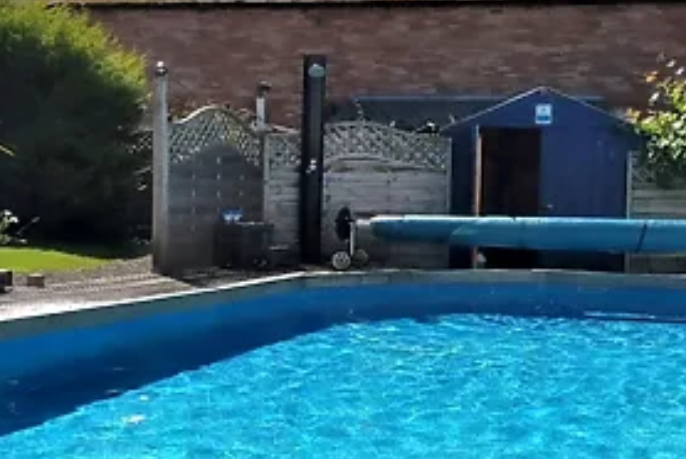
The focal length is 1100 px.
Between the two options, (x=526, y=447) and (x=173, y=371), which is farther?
(x=173, y=371)

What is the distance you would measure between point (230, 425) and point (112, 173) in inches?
369

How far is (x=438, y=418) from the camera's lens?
18.9 feet

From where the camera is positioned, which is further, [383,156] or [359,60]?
[359,60]

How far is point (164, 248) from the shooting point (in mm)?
10410

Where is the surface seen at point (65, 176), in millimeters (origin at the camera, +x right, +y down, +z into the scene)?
(-3502, -666, 14138)

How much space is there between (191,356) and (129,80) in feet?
26.4

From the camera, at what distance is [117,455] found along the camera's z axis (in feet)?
16.2

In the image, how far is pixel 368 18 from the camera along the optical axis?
17.6m

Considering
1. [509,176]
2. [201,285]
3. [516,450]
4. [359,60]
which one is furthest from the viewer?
[359,60]

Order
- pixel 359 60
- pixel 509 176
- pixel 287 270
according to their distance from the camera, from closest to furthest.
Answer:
1. pixel 287 270
2. pixel 509 176
3. pixel 359 60

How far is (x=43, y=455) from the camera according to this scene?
16.2 ft

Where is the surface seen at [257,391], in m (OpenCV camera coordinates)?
(-0.50, 0.95, 6.46)

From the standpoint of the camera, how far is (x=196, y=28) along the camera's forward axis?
60.3 feet

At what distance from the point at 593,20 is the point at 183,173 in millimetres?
8381

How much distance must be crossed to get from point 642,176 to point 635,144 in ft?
1.22

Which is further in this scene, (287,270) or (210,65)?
(210,65)

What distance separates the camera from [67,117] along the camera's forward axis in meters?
14.3

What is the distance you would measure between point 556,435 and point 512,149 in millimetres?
9796

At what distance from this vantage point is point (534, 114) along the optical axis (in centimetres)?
1226

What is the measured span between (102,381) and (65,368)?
1.21ft

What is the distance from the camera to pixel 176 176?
34.9 ft

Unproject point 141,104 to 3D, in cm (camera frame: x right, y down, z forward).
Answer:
(-268, -166, 1489)
